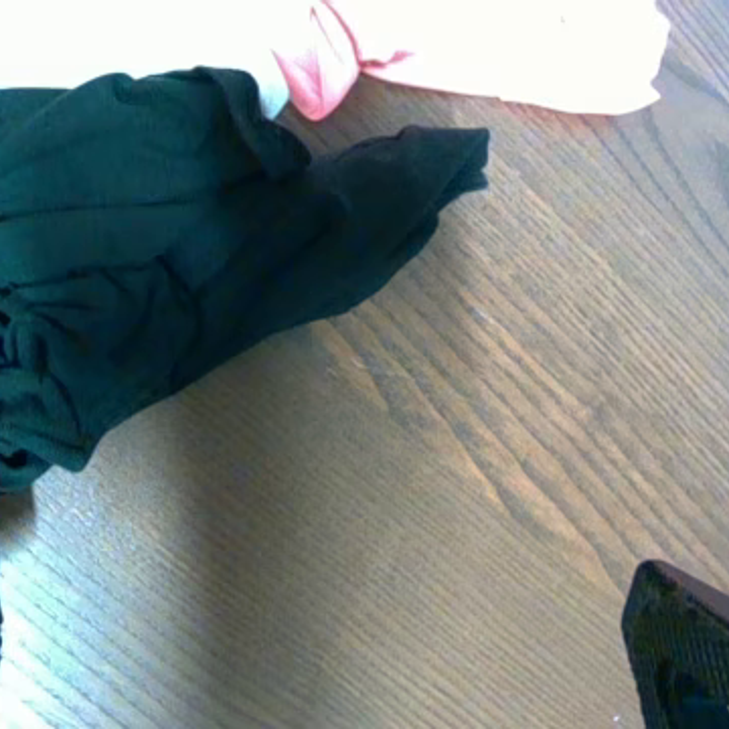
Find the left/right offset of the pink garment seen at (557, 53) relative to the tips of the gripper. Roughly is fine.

Right: 13 cm

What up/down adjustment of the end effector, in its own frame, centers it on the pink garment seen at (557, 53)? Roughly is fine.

Up: 7 cm

